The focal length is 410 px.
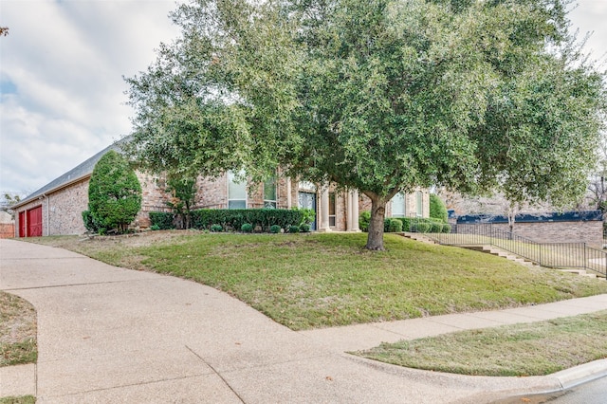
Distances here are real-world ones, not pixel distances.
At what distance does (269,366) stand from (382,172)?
18.4 feet

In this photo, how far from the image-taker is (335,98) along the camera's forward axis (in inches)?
348

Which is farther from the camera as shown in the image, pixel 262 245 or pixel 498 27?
pixel 262 245

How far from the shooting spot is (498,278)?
11.2 meters

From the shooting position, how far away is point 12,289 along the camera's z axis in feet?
25.2

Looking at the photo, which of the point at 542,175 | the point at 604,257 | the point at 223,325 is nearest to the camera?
the point at 223,325

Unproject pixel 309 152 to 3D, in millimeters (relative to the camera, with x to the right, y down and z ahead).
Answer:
(157, -1271, 10352)

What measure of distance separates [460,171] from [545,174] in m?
2.00

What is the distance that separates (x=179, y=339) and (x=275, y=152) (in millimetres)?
4751

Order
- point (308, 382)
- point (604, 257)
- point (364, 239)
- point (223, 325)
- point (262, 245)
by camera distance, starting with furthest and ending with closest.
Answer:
point (604, 257)
point (364, 239)
point (262, 245)
point (223, 325)
point (308, 382)

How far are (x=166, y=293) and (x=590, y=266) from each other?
57.9 feet

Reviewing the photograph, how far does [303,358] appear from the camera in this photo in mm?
4914

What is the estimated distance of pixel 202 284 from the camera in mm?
8836

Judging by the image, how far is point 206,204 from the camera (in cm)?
1858

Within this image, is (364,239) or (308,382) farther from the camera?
(364,239)

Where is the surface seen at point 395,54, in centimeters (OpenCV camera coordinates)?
(202, -322, 887)

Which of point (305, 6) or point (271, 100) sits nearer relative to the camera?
point (271, 100)

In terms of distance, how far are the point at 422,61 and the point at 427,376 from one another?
6715 millimetres

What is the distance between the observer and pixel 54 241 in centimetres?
1706

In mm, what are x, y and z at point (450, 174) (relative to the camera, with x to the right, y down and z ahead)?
(3400, -627, 9414)

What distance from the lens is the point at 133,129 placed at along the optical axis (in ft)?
34.1

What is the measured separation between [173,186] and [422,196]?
15.8m

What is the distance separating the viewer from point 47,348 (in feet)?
16.1
